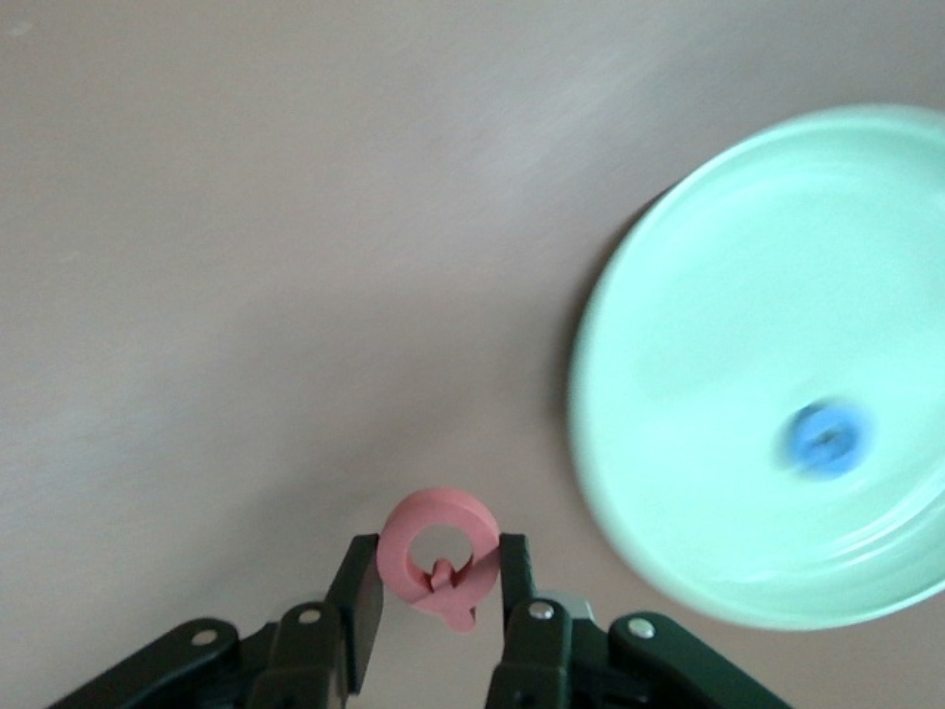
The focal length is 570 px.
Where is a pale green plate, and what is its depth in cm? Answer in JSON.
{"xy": [775, 288], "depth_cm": 23.1}
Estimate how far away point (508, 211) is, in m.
0.225
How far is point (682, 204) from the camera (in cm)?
21.2
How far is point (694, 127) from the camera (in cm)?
22.2
